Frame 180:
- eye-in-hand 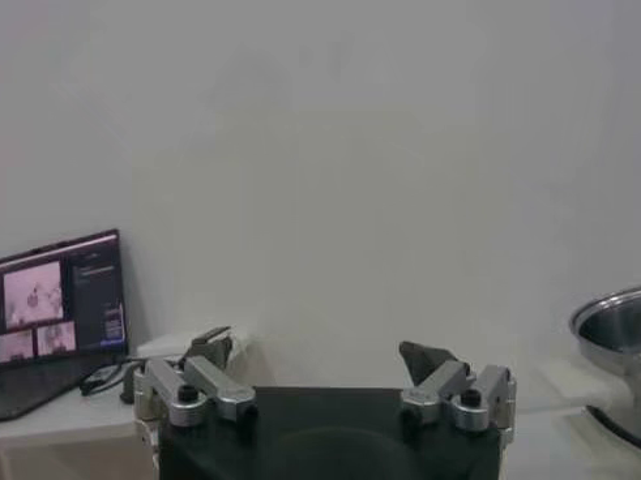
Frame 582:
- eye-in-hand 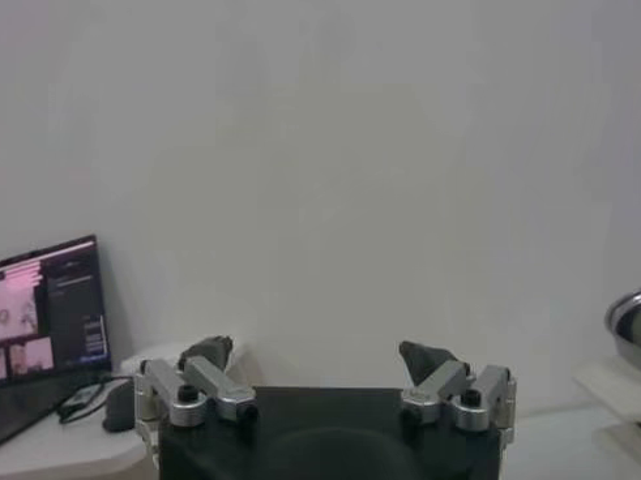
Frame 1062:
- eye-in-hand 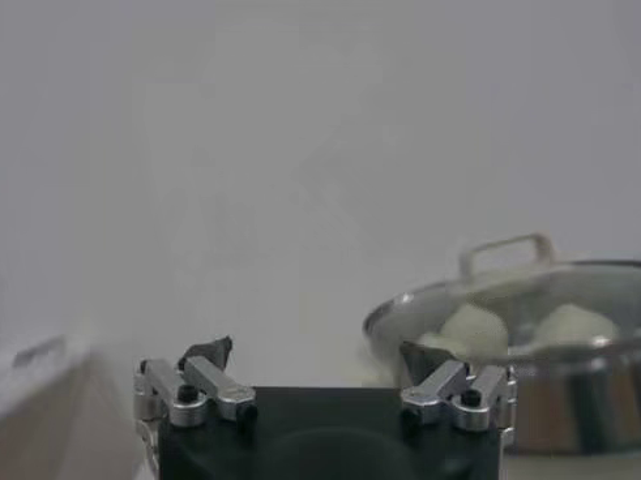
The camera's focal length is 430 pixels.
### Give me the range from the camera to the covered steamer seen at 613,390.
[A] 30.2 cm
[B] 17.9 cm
[A] 30.2 cm

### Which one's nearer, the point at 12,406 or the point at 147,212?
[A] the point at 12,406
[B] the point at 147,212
[A] the point at 12,406

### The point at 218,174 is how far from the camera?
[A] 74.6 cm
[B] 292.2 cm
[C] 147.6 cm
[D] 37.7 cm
[A] 74.6 cm

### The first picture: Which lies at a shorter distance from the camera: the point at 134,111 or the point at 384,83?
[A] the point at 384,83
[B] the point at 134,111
[A] the point at 384,83

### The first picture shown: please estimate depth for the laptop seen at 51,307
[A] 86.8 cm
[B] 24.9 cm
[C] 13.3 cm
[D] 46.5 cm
[A] 86.8 cm

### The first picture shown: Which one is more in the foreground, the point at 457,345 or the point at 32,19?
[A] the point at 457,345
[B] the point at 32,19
[A] the point at 457,345

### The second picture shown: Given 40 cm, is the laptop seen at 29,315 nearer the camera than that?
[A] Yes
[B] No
[B] No

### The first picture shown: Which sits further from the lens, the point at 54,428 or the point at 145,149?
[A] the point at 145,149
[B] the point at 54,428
[A] the point at 145,149

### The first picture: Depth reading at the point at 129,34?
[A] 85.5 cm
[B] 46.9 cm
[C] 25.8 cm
[A] 85.5 cm

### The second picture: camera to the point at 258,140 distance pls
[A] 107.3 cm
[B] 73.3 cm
[B] 73.3 cm

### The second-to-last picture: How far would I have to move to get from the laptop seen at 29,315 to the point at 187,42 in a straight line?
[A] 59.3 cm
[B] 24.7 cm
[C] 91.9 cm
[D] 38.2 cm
[A] 59.3 cm

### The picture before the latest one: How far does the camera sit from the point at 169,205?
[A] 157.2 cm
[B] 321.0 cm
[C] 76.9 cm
[C] 76.9 cm

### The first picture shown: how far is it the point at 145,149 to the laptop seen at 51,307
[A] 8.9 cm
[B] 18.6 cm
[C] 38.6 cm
[C] 38.6 cm

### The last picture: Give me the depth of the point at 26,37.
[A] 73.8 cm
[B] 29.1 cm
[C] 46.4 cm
[A] 73.8 cm

